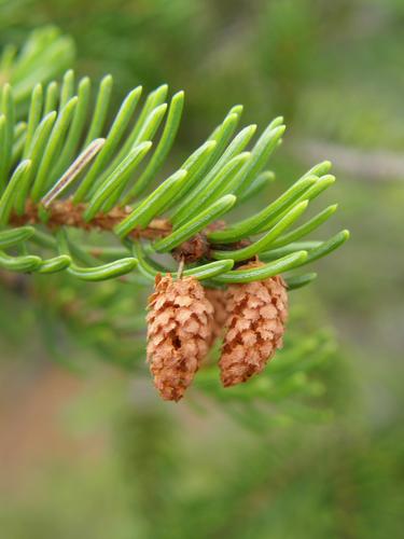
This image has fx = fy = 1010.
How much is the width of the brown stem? 0.3 cm wide.
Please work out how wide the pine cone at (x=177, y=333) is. About 0.8 cm.
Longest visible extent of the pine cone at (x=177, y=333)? I make the pine cone at (x=177, y=333) about 1.5 cm.
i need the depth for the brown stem It's 14.4 cm away.
